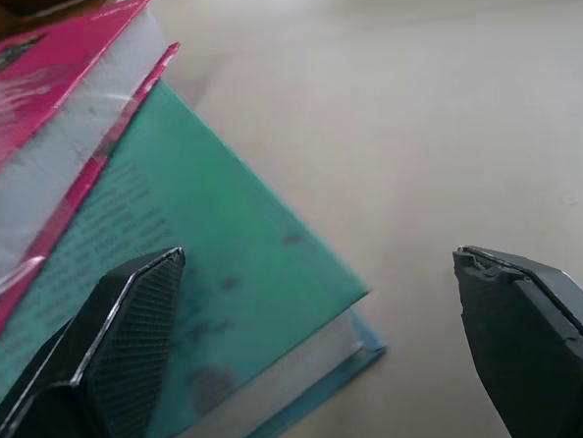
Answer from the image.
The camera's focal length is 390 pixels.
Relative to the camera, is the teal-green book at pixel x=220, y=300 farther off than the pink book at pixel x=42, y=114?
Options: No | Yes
No

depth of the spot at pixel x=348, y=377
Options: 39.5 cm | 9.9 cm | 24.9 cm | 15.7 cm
9.9 cm

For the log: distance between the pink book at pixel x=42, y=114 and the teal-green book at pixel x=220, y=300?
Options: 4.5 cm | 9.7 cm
9.7 cm

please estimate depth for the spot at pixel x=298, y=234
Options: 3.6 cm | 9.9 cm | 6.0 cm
9.9 cm

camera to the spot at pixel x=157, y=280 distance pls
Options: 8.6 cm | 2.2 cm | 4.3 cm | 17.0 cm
8.6 cm

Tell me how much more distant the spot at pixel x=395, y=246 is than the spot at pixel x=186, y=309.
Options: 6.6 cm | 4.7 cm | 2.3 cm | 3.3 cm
2.3 cm

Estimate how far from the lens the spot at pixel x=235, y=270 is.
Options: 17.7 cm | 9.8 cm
9.8 cm

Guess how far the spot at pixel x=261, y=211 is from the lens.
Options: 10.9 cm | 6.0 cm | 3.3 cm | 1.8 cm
10.9 cm

